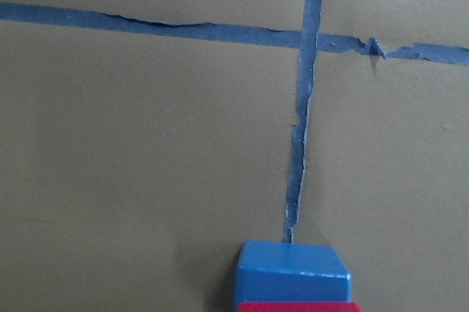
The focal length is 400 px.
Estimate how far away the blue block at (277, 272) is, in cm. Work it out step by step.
Actual span ~ 5.1 cm
Edge pixels: (236, 277), (345, 266)
Span in the image = sqrt((345 - 236)**2 + (277 - 266)**2) = 110 px
Depth = focal length * actual span / span in the image = 400 * 5.1 / 110 = 18.5 cm
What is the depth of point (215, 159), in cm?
22.0
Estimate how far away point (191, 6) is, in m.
0.223
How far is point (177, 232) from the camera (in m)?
0.219
